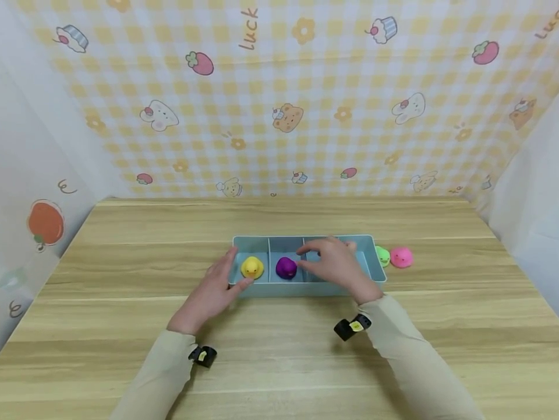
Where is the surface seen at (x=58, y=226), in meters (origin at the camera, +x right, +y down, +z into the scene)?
(-0.493, 0.041, 0.608)

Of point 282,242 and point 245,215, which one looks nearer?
point 282,242

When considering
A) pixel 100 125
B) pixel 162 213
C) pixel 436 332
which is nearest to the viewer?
pixel 436 332

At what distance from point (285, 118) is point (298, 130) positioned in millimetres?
43

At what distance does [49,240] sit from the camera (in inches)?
22.81

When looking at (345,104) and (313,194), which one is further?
(313,194)

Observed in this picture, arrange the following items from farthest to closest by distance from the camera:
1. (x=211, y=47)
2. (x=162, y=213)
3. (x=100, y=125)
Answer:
(x=162, y=213) → (x=100, y=125) → (x=211, y=47)

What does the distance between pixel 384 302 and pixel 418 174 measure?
0.451 meters

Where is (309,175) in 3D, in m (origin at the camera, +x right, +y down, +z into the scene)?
(0.075, -0.097, 0.689)

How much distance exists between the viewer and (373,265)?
0.570 metres

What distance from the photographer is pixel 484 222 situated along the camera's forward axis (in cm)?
67.7

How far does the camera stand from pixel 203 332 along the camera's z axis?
19.00 inches

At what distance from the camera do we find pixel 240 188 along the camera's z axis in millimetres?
709

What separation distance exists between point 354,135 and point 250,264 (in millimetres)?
381

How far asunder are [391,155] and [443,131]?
0.117 m

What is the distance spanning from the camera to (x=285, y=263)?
0.547 meters

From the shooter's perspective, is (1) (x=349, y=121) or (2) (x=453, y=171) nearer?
(1) (x=349, y=121)

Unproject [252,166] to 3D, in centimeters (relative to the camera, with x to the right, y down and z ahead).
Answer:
(-6.5, -11.5, 65.2)

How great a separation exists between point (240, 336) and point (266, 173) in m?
0.399

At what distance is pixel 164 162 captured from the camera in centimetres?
63.7

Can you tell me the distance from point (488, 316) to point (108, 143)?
2.853 feet

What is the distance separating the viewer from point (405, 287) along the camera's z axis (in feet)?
1.796

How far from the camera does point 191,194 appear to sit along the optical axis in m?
0.724
